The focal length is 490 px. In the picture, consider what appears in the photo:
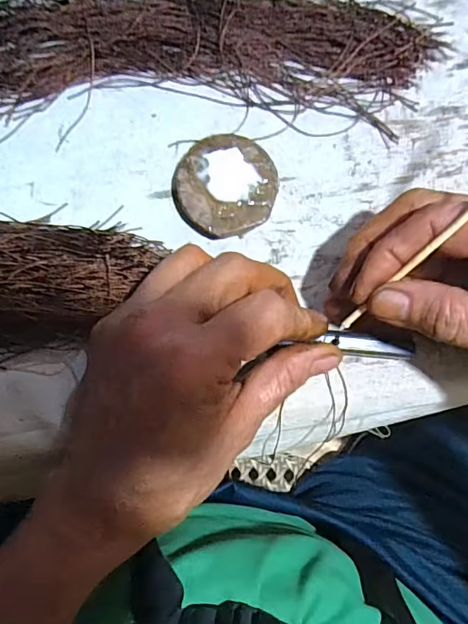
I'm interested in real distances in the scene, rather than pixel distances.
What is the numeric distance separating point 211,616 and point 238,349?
19.2 cm

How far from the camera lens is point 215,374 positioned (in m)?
0.173

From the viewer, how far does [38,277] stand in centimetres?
22.8

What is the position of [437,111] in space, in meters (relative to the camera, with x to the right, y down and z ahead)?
(0.104, -0.102, 0.256)

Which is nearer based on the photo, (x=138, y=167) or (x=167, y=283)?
(x=167, y=283)

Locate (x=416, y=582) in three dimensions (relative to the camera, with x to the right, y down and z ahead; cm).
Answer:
(14.2, 21.0, 37.0)

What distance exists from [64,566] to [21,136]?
0.665 ft

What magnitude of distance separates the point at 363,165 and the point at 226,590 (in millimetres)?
257

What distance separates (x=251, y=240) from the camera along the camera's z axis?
0.799ft

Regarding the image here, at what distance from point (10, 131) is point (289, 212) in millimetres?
145

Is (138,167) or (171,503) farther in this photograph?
(138,167)

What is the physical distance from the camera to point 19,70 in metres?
0.250

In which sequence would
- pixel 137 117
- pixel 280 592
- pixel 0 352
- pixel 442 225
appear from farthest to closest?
pixel 280 592 > pixel 137 117 > pixel 0 352 > pixel 442 225

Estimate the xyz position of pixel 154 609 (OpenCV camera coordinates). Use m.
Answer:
(-0.045, 0.169, 0.268)

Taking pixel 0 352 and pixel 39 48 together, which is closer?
pixel 0 352

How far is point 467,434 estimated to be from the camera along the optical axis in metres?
0.433

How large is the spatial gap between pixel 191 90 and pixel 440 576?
0.388 m

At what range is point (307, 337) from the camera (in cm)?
20.7

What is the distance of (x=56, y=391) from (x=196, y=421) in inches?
3.31

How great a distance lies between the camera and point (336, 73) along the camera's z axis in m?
0.254

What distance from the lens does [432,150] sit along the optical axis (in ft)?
0.831

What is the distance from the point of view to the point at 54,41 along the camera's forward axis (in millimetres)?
250

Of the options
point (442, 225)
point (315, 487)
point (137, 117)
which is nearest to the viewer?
point (442, 225)
